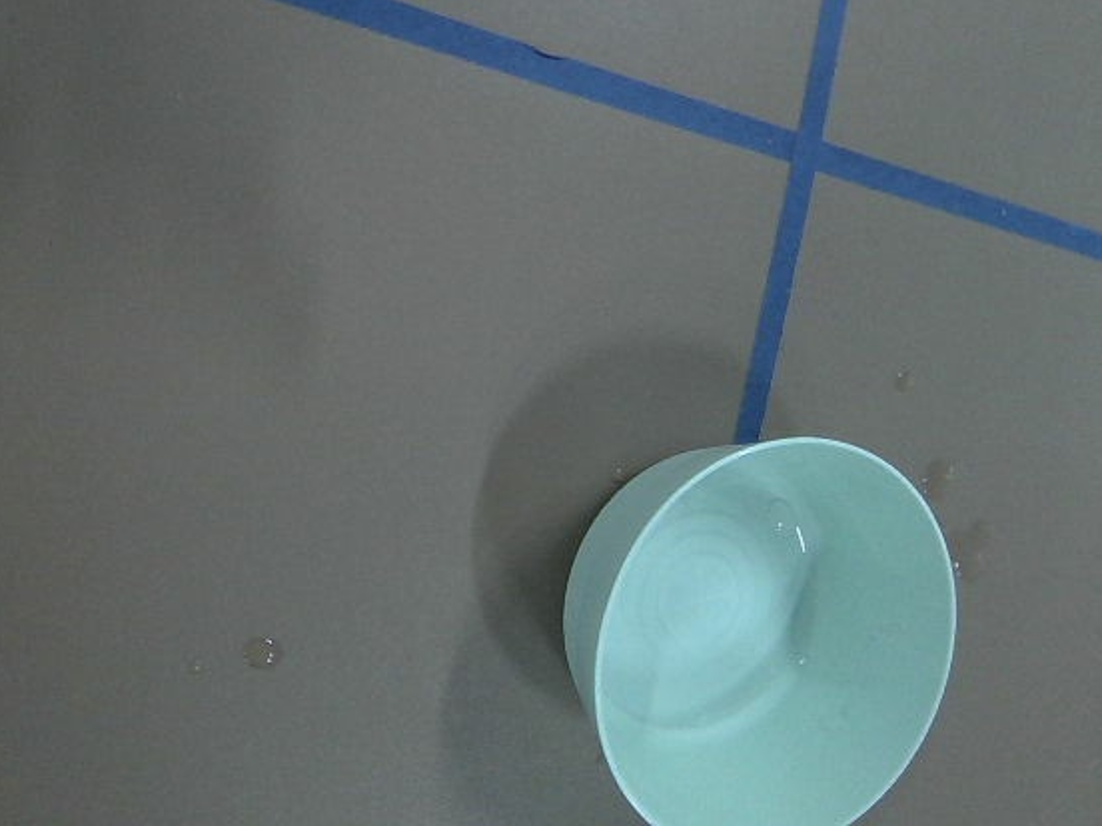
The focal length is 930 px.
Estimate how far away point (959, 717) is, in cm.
33.7
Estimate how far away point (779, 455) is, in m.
0.263
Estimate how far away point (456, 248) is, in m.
0.264
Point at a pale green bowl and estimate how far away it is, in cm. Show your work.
Position in the image: (761, 591)
Endpoints: (565, 631), (953, 631)
Span in pixels = 953 - 565 = 388 px
Real span ≈ 11.6 cm
Depth = focal length × real span / span in pixels = 930 × 11.6 / 388 = 27.8 cm
